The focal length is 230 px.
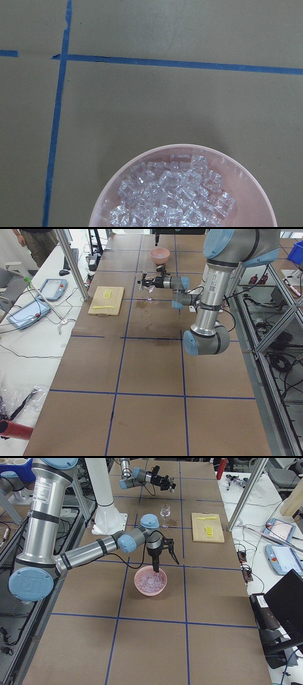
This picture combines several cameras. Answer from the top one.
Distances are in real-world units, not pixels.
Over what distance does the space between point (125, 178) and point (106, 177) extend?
69 millimetres

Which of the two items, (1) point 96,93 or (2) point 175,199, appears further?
(1) point 96,93

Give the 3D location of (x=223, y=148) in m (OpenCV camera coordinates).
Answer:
(0.111, 0.055, 0.354)

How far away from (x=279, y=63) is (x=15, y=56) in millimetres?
425

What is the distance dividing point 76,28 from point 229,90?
0.264m

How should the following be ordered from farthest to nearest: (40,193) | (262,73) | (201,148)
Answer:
1. (262,73)
2. (40,193)
3. (201,148)

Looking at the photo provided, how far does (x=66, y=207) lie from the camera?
1.102 feet

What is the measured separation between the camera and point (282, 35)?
37.9 centimetres

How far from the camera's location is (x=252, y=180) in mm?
252

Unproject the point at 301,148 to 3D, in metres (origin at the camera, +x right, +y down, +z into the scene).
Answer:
(0.235, 0.054, 0.358)

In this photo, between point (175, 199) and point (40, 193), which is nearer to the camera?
point (175, 199)

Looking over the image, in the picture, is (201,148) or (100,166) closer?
(201,148)

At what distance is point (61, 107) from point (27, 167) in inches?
4.05

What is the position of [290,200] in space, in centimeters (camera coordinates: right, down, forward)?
(21.1, 13.3, 34.8)

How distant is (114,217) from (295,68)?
0.357 metres

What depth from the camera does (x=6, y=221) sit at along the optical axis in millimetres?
331

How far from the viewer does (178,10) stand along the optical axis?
378 millimetres

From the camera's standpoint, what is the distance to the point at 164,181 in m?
0.296

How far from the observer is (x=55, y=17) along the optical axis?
369 mm

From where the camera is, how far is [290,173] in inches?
13.90

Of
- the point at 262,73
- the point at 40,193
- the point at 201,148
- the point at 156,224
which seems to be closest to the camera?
the point at 201,148

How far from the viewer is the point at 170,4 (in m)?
0.378

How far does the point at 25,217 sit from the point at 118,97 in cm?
22.1
